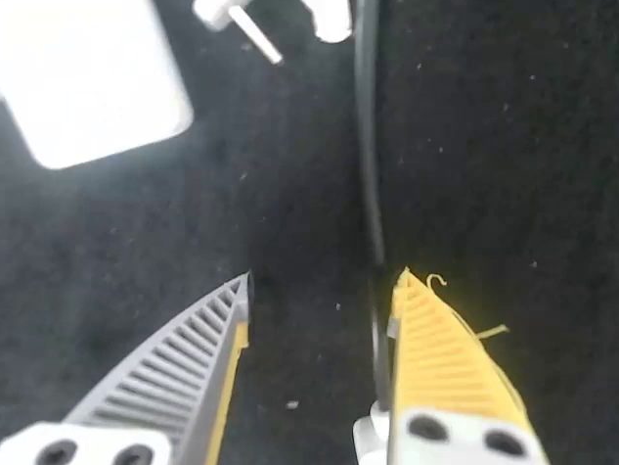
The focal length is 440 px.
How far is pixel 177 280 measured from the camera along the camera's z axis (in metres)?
0.128

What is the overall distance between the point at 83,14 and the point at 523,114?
0.106 meters

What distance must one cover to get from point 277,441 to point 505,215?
0.343 feet

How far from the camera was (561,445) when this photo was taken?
166 mm

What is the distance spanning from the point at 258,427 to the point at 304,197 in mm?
82

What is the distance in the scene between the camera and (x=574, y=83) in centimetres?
11.7

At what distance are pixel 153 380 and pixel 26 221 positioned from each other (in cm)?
6.2

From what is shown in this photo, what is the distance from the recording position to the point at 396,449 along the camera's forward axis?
2.80 inches

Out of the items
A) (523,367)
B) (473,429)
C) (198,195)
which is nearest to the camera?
(473,429)

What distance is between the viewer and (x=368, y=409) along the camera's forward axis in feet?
0.501

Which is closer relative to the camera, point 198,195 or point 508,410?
point 508,410

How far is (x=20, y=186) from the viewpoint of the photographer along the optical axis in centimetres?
11.3

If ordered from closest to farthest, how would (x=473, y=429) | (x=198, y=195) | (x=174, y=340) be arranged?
(x=473, y=429), (x=174, y=340), (x=198, y=195)

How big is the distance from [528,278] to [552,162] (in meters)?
0.036

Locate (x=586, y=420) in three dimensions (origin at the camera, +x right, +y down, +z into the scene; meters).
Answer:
(0.099, 0.067, 0.163)

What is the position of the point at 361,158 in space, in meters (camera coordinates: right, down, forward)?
(0.014, -0.020, 0.119)

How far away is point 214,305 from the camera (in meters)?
0.113

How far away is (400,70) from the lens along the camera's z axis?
0.366 ft

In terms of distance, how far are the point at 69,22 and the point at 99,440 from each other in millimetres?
74

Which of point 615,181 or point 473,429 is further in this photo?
point 615,181

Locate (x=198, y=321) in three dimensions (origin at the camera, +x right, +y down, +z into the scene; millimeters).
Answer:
(-26, 21, 105)

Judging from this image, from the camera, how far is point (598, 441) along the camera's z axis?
0.167m
